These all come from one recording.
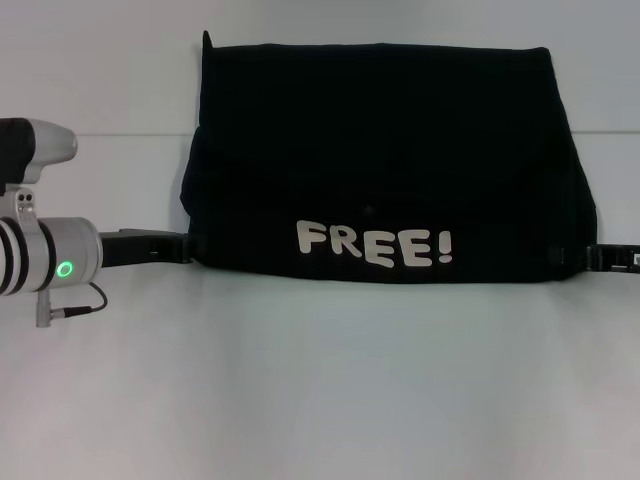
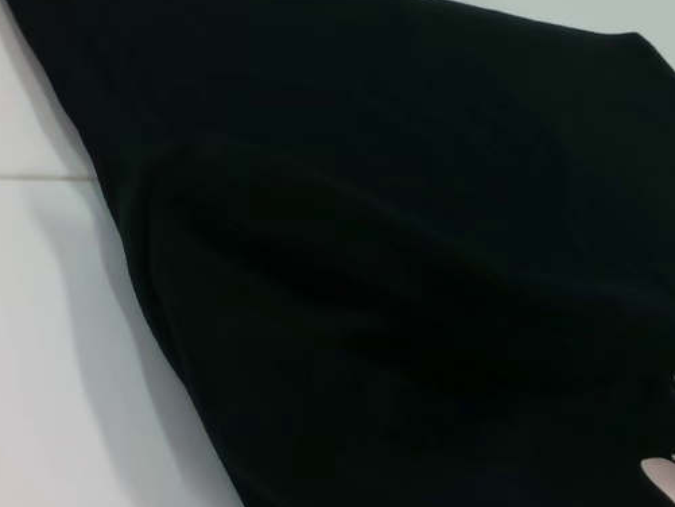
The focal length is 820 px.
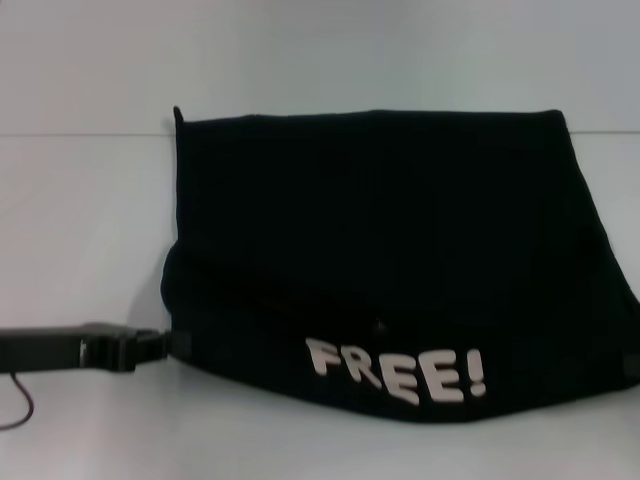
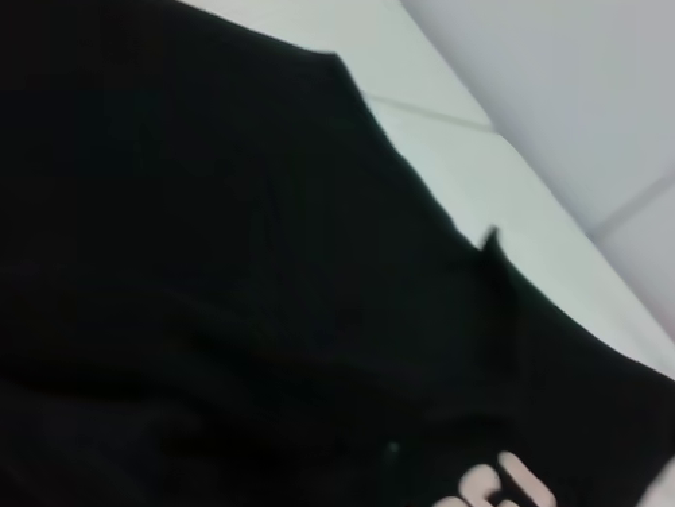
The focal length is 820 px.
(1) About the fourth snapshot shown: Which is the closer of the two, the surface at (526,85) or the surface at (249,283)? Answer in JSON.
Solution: {"value": "surface at (249,283)"}
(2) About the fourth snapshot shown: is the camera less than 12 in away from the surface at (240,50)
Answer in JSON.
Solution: {"value": false}
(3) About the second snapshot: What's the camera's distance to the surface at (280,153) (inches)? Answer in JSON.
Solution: {"value_in": 14.4}
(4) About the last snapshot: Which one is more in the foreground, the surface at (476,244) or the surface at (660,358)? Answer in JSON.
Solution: {"value": "surface at (476,244)"}
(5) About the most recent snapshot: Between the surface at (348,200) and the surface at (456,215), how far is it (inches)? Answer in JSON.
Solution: {"value_in": 7.2}
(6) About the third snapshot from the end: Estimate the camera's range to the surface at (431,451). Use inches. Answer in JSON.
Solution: {"value_in": 10.3}
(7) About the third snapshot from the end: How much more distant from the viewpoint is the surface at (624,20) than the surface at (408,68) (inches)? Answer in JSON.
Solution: {"value_in": 9.4}
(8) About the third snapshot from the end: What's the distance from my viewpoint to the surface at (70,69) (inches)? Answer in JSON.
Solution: {"value_in": 13.6}
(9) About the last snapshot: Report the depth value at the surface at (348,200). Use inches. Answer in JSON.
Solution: {"value_in": 20.3}
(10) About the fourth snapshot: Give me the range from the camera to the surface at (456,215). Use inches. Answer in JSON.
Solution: {"value_in": 26.5}
